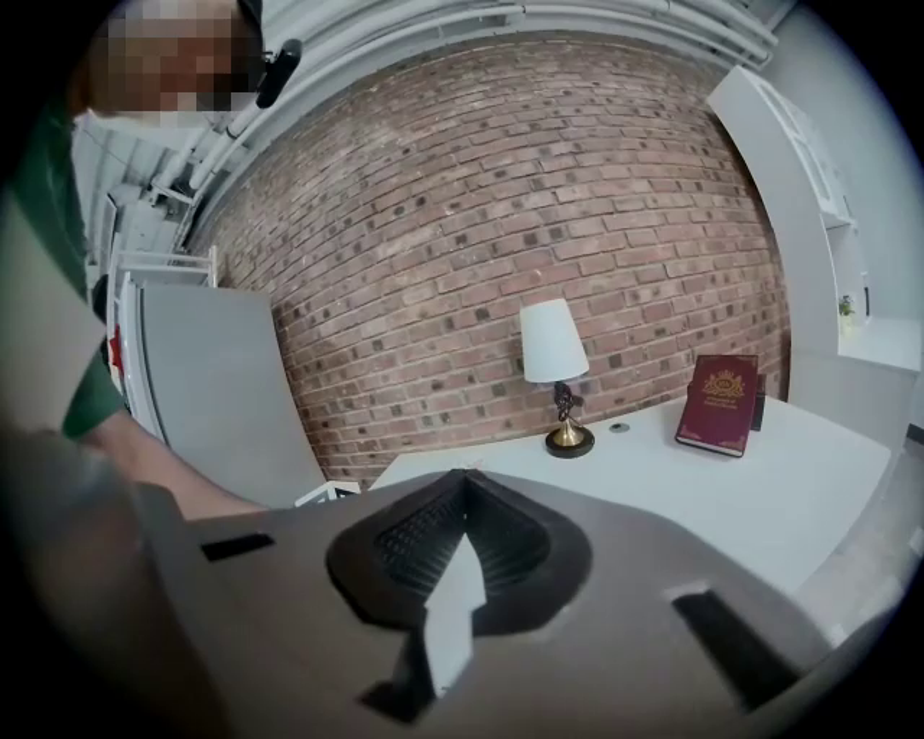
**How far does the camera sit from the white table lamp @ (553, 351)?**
45.5 cm

